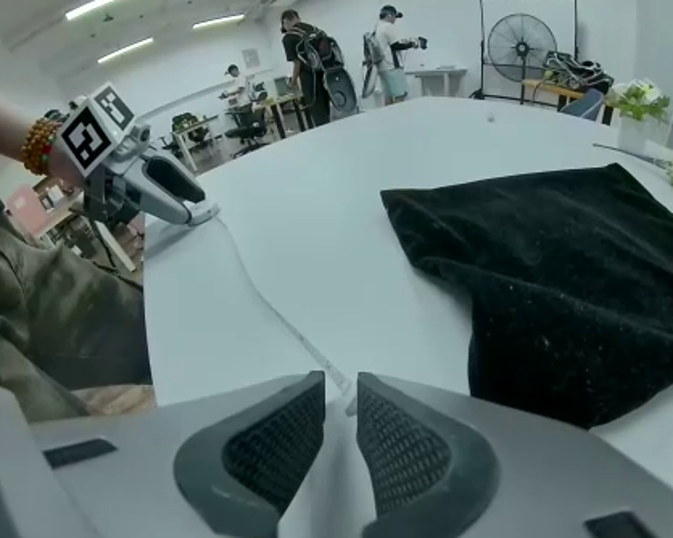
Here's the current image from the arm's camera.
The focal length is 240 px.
Which one is less deep in the scene, pixel (443, 239) or the thin white tape at pixel (251, 279)?
A. pixel (443, 239)
B. the thin white tape at pixel (251, 279)
A
Given pixel (421, 99) and pixel (256, 245), return the one farther from the camera.
A. pixel (421, 99)
B. pixel (256, 245)
A
What's the depth of pixel (213, 91) in this frame?
A. 91.4 in
B. 187.5 in
B
please estimate depth for pixel (274, 308)
A. 12.4 in
B. 22.4 in
C. 6.9 in
D. 40.4 in
C
Distance from camera: which is greater, pixel (187, 213) or pixel (440, 269)?
A. pixel (187, 213)
B. pixel (440, 269)
A
distance from the thin white tape at pixel (251, 279) to pixel (213, 91)?
A. 273.8 in
B. 532.9 in
A
